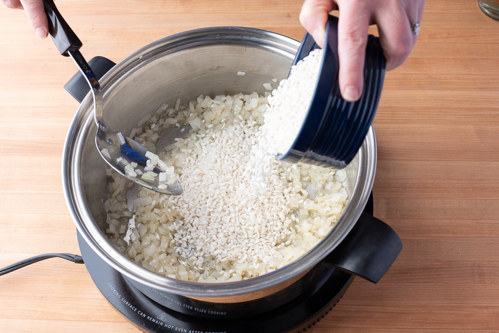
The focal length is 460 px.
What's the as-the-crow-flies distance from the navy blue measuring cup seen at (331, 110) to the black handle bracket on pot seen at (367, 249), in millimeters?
108mm
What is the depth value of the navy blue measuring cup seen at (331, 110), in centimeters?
31.4cm
